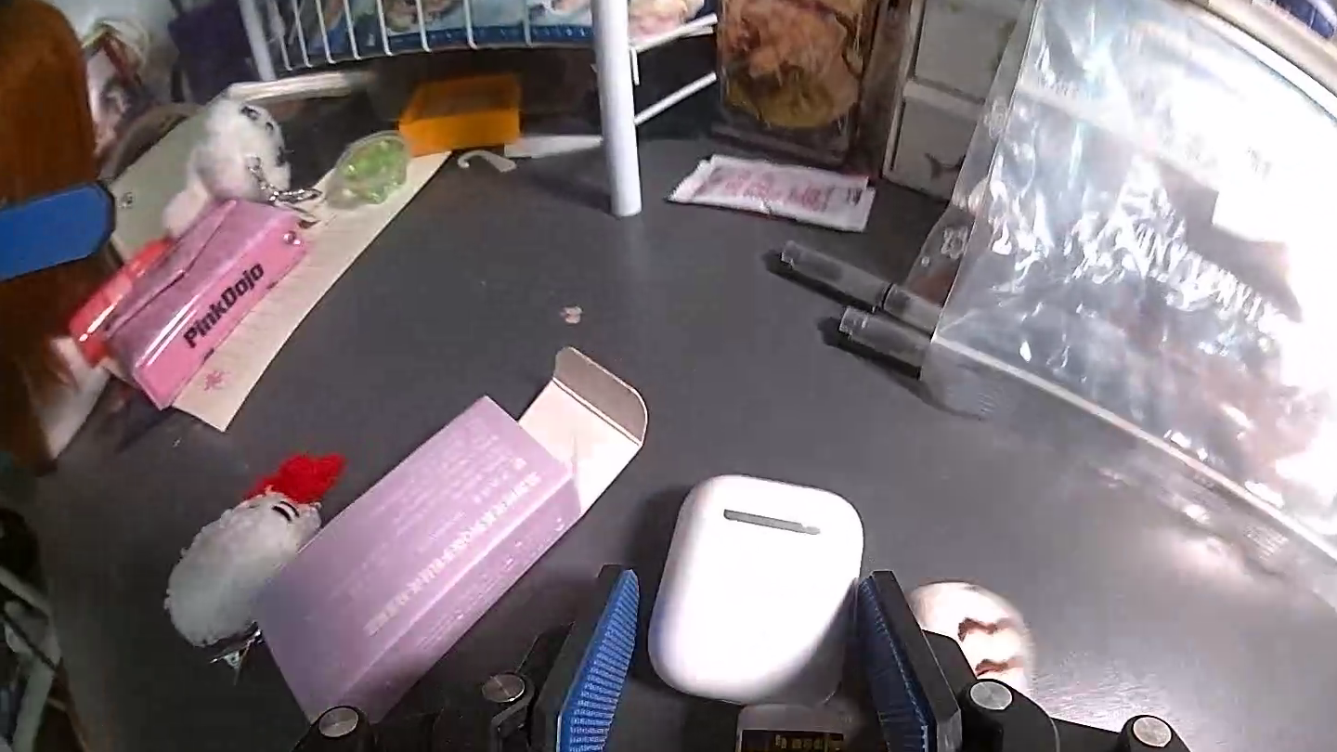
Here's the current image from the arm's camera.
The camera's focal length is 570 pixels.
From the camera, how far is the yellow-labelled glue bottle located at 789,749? approximately 95 millimeters
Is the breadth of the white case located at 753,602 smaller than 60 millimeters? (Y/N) Y
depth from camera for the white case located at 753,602 approximately 113 millimeters
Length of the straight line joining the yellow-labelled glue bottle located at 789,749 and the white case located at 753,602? approximately 31 millimeters
